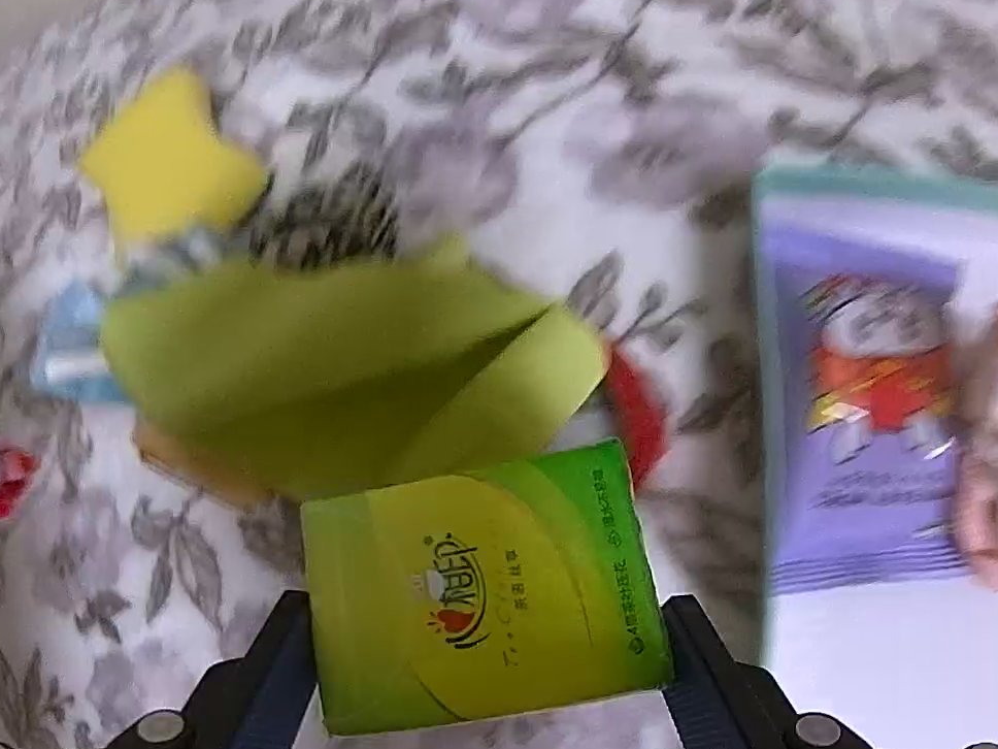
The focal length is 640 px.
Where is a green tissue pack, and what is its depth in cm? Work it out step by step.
Position in the image: (481, 596)
Edges: (315, 631), (648, 561)
Size in pixels = sqrt((648 - 315)**2 + (631 - 561)**2) = 340 px
True size ~ 6.0 cm
Distance from the camera = focal length * true size / size in pixels = 640 * 6.0 / 340 = 11.3 cm
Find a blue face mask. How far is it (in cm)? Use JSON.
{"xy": [64, 349], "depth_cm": 15.1}
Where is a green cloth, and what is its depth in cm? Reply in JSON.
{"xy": [347, 369], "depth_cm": 16.9}
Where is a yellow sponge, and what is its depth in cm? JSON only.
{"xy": [172, 163], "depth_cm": 23.6}
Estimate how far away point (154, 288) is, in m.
0.15
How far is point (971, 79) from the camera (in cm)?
18.1
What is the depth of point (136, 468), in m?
0.24
